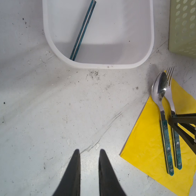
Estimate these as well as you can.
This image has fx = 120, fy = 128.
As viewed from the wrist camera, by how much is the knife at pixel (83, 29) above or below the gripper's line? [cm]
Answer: 8.2 centimeters up.
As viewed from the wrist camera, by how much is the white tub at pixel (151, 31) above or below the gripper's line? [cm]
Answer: 8.0 centimeters up.
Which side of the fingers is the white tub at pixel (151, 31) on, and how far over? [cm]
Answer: 9.8 centimeters to the right.
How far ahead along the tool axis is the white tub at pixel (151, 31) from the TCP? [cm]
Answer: 14.2 centimeters.
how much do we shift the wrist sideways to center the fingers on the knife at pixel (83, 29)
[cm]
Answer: 1.1 centimeters to the left.
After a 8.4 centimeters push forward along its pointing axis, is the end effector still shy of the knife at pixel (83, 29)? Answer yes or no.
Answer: Yes.
